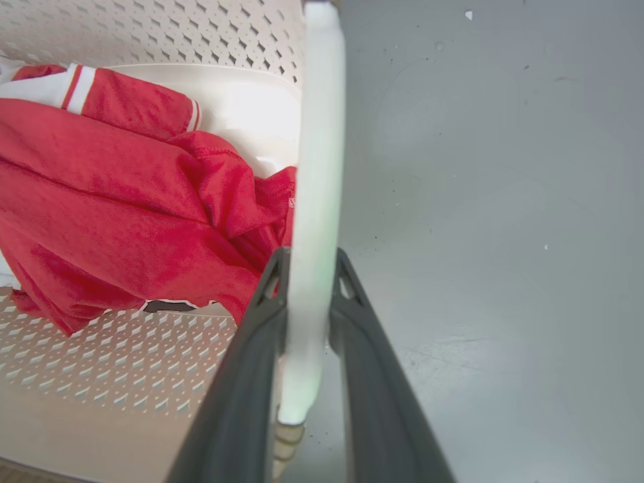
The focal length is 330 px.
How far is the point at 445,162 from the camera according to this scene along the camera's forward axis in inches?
9.17

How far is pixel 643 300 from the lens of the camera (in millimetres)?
233

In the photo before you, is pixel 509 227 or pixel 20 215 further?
pixel 509 227

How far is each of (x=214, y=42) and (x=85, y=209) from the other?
131 mm

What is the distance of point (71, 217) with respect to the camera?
187mm

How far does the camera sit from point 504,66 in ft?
0.71

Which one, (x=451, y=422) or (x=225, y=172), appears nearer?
(x=225, y=172)

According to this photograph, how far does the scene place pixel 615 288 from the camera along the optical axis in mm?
234

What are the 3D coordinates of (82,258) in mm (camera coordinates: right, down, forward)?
(-147, 10, 192)

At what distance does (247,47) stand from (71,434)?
9.48 inches

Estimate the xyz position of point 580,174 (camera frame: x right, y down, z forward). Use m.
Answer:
(0.169, -0.044, 0.223)

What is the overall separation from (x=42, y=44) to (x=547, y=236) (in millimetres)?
376

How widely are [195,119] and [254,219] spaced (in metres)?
0.09

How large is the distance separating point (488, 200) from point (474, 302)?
0.246 feet

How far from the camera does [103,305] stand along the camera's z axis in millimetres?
216

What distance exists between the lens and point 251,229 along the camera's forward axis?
0.22 m

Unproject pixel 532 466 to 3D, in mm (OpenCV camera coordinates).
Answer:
(168, 180, 268)

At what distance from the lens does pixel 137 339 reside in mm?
224

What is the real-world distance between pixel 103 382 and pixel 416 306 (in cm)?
22.0

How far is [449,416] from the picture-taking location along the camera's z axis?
0.885ft

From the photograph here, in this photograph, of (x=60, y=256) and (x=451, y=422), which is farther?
(x=451, y=422)
